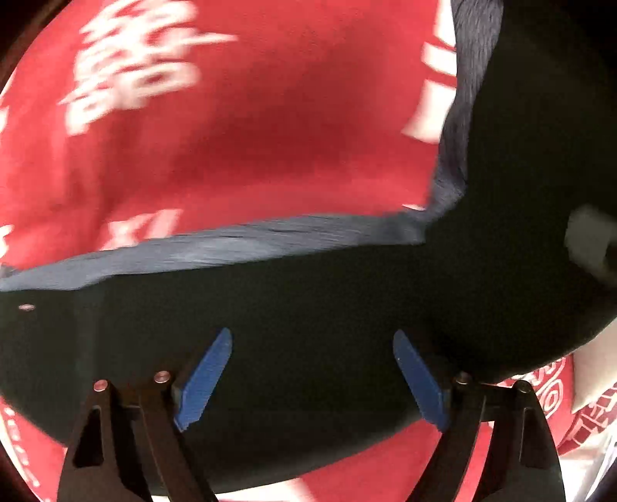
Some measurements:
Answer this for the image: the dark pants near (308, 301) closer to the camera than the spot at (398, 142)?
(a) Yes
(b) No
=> (a) Yes
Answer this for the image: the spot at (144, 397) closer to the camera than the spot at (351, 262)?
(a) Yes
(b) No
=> (a) Yes
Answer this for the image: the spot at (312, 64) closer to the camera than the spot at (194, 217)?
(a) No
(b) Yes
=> (b) Yes
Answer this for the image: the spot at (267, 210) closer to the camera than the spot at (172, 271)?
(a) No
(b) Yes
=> (a) No
